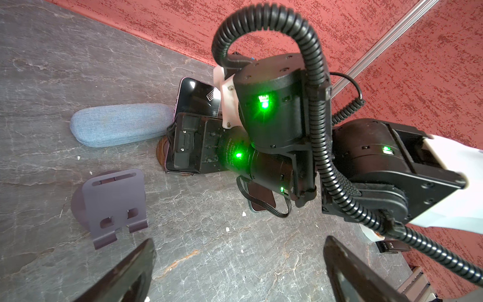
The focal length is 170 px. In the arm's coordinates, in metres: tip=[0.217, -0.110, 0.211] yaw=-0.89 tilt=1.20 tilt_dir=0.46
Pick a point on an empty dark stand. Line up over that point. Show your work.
Empty dark stand: at (115, 206)
Where the gripper would land: (165, 278)
Gap right in the picture ≈ -0.083 m
Gap up in the picture ≈ 0.063 m
Picture right, in the arm's axes = (cos(yaw), sin(yaw)) = (cos(-0.89), sin(-0.89)) = (0.629, -0.777)
Picture up, in the arm's axes = (-sin(yaw), cos(yaw)) = (0.777, 0.629)
Move = gap right × picture right + gap up × picture up = -0.083 × (0.629, -0.777) + 0.063 × (0.777, 0.629) = (-0.003, 0.104) m
Goal = tip + move = (0.217, -0.110) + (-0.003, 0.104) = (0.214, -0.006) m
Distance to move = √((-0.003)² + 0.104²) = 0.104 m
Lined up before moving (within 0.02 m)? 0.104 ≥ 0.02, so no
